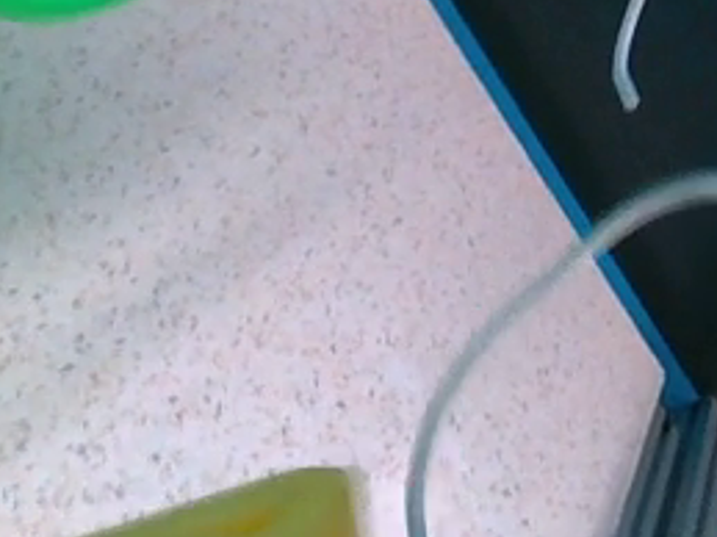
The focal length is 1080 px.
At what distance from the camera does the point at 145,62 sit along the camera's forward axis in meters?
0.42

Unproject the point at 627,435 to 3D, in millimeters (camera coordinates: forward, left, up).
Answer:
(590, -147, -92)

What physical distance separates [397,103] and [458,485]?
0.664 ft

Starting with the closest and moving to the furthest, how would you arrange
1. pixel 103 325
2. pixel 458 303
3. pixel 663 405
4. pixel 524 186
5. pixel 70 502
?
pixel 70 502
pixel 103 325
pixel 458 303
pixel 524 186
pixel 663 405

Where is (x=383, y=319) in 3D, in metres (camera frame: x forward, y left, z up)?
(0.464, -0.011, -0.021)

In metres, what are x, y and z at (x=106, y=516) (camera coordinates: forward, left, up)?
(0.321, 0.067, -0.067)

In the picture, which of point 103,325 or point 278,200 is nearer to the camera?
point 103,325

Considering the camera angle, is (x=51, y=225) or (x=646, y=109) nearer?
(x=51, y=225)

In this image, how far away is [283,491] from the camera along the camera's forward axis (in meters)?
0.09

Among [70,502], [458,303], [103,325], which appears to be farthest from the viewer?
[458,303]

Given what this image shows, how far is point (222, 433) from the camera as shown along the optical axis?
1.205 ft

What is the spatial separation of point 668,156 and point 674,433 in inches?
6.95

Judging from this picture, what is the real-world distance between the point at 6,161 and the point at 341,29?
0.24m

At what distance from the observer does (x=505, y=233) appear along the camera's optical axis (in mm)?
586

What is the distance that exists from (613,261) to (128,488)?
44.2 centimetres

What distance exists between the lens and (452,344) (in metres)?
0.50

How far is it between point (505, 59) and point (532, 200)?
116mm

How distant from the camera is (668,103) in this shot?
25.97 inches

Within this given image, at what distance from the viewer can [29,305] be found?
332 millimetres

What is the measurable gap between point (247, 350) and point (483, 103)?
11.69 inches

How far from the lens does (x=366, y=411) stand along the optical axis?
429 mm

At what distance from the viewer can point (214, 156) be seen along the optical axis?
0.42 m

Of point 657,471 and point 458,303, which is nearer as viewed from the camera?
point 458,303
